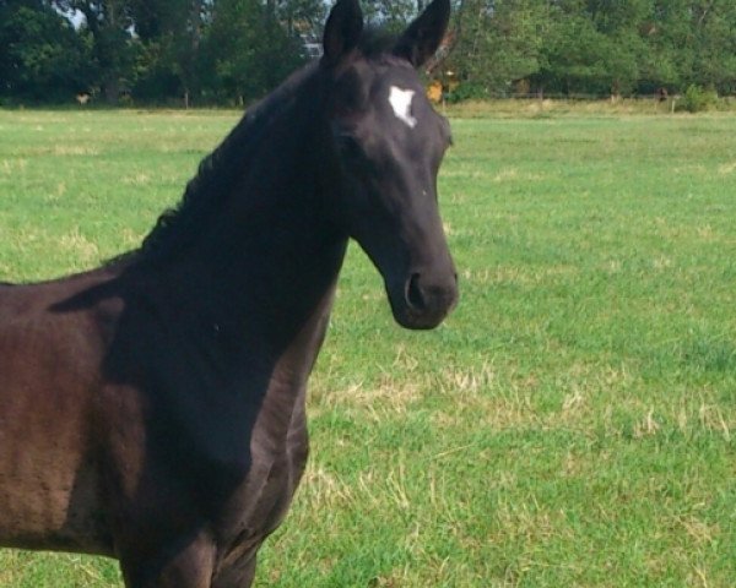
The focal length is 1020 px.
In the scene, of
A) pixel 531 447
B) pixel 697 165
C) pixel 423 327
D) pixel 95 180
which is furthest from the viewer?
pixel 697 165

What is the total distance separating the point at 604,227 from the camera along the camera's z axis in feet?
46.3

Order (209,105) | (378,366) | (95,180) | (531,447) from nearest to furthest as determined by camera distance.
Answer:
(531,447) → (378,366) → (95,180) → (209,105)

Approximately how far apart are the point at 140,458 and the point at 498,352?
4.90m

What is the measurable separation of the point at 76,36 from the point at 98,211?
2303 inches

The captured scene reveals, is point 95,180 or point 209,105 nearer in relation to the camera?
point 95,180

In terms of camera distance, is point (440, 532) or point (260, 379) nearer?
point (260, 379)

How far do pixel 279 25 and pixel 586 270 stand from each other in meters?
56.0

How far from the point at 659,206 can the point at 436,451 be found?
1195 centimetres

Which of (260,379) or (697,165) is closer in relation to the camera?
(260,379)

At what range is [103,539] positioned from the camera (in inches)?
129

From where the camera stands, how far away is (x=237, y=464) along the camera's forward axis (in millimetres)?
3131

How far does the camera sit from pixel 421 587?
4355mm

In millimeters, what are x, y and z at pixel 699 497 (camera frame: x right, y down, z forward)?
(1667, 1026, 5141)

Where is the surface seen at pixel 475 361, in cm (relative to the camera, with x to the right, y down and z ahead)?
(78, 49, 743)

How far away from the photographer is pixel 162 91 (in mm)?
69750

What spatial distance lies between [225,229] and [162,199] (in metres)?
13.6

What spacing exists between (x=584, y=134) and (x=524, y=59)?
26.8 m

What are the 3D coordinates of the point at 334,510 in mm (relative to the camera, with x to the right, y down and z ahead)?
(-163, 1045, 4941)

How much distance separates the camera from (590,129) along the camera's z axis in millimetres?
41344

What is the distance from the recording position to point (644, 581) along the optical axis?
4.39m

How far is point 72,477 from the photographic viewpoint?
3.20m

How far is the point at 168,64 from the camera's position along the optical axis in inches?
2704
